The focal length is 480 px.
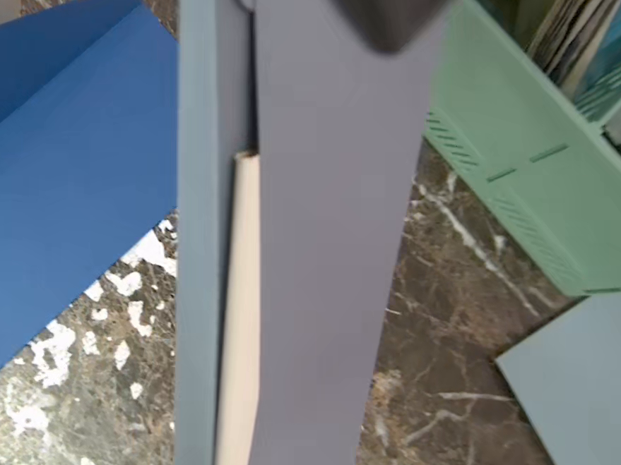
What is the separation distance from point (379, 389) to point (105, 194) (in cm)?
19.9

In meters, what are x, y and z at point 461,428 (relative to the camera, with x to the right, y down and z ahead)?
(0.085, 0.109, 0.310)

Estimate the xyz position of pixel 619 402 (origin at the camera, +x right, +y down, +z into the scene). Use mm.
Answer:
(177, 95, 333)

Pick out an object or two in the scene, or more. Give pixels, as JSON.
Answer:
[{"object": "grey envelope", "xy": [325, 252]}]

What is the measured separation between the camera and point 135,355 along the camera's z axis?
0.264 m

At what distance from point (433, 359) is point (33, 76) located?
292 mm

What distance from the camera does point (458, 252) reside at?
1.068 ft

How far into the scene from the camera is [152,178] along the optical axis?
0.923 ft

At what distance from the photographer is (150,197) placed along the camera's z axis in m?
0.279

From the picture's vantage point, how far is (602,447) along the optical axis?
1.070ft

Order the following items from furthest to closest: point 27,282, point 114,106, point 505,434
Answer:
point 505,434 → point 114,106 → point 27,282

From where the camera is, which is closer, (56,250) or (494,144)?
(56,250)

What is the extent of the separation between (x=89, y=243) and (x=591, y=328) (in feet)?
1.015

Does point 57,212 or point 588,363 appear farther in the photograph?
point 588,363

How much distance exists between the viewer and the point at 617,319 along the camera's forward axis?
0.341 meters

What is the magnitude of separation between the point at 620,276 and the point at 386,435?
14.7 cm

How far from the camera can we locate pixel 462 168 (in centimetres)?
32.6

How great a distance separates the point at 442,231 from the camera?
32.5 cm
